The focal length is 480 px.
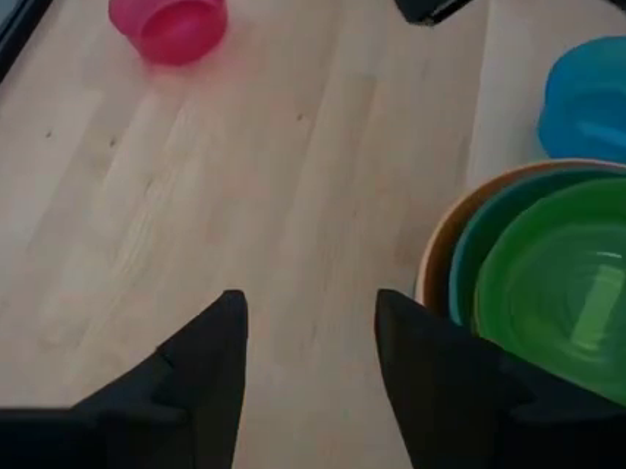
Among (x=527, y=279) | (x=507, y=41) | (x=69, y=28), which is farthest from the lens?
(x=69, y=28)

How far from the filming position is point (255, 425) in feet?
1.06

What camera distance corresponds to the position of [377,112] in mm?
421

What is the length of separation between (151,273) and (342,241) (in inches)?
6.10

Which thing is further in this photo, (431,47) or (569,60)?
(431,47)

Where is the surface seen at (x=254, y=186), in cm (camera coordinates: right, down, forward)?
(-5.0, -4.0, 40.0)

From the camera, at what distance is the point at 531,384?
0.219 ft

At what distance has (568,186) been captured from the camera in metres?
0.26

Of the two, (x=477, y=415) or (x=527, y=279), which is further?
(x=527, y=279)

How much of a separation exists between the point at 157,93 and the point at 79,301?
0.21 meters

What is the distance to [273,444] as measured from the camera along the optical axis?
1.040ft

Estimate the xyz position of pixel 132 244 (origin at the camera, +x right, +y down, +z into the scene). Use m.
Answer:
(-0.152, 0.008, 0.388)

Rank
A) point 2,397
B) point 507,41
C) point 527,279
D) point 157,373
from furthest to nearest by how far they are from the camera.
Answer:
1. point 507,41
2. point 2,397
3. point 527,279
4. point 157,373

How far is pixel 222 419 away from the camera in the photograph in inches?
2.98

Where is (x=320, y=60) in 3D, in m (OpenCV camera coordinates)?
(0.006, -0.165, 0.451)

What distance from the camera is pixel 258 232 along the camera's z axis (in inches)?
15.04

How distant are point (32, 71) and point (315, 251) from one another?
374 millimetres

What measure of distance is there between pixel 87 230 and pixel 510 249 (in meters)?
0.33

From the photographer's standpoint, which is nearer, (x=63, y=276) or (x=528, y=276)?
(x=528, y=276)

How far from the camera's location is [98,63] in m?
0.48

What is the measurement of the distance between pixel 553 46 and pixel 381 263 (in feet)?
0.85

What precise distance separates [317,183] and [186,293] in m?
0.14

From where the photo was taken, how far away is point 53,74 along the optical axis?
0.48 meters
